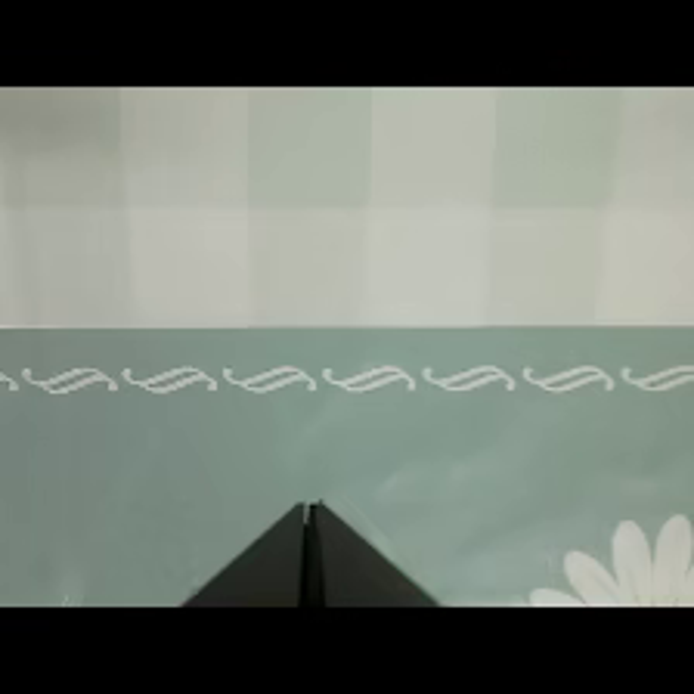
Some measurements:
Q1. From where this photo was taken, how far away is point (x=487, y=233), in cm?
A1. roughly 24.5 centimeters

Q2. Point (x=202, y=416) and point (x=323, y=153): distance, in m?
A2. roughly 0.103 meters

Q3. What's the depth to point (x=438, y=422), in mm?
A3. roughly 265 millimeters

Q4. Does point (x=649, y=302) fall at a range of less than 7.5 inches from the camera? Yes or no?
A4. no

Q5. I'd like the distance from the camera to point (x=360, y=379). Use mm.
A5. roughly 261 millimeters

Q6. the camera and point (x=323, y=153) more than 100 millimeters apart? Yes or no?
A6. yes

